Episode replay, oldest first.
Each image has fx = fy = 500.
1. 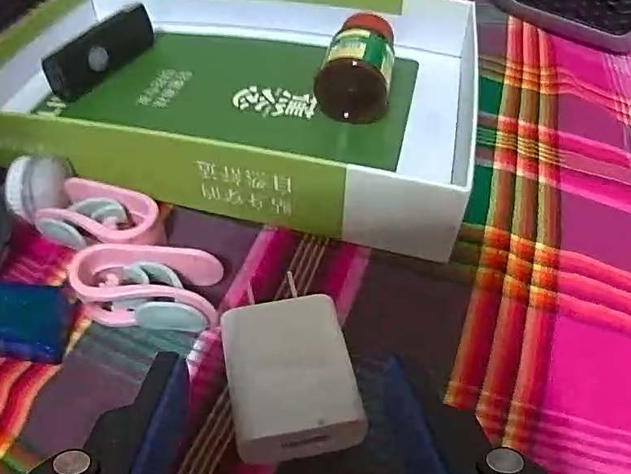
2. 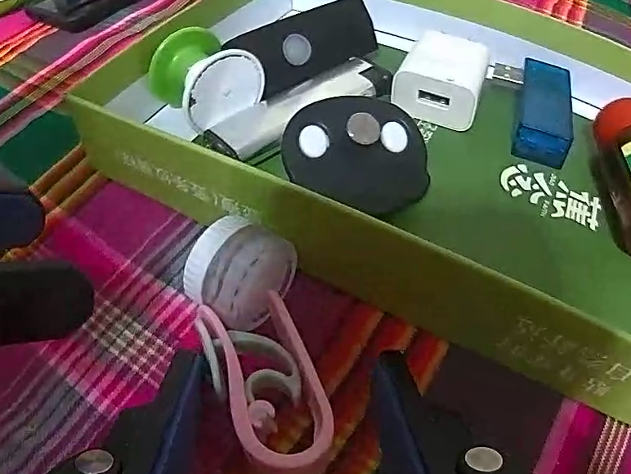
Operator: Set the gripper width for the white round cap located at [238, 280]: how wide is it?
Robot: About 23 millimetres.
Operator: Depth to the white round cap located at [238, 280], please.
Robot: About 123 millimetres.
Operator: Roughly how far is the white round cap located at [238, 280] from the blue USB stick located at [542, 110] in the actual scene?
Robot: About 130 millimetres.
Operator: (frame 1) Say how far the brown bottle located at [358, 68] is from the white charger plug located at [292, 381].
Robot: About 127 millimetres.
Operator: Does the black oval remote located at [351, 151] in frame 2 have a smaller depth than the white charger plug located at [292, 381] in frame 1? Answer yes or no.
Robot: No.
